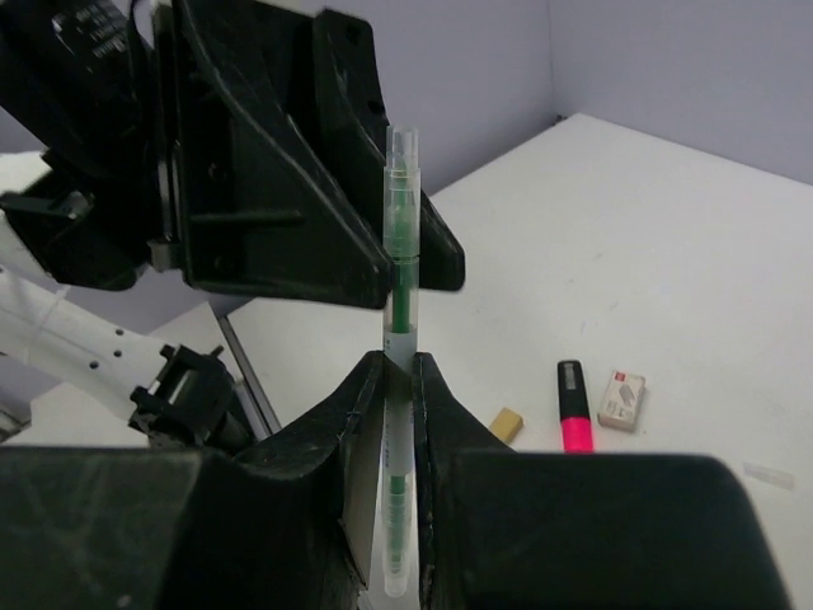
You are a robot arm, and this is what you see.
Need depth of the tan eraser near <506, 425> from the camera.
18.8 inches
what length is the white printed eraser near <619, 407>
2.1 inches
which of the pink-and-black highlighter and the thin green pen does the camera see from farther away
the pink-and-black highlighter
